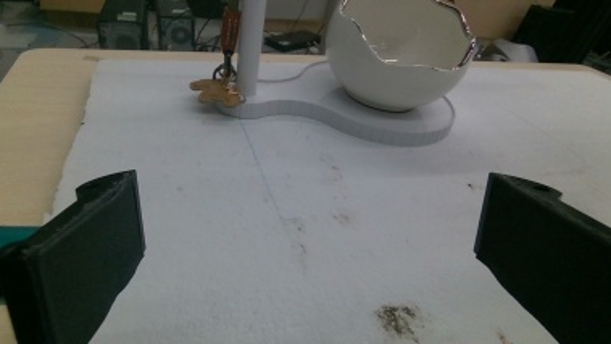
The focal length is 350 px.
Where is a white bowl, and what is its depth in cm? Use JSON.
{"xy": [400, 41], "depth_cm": 38.2}
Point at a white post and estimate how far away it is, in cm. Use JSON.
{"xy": [247, 63], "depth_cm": 31.3}
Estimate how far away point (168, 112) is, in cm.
31.5
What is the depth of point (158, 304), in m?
0.174
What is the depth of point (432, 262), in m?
0.218
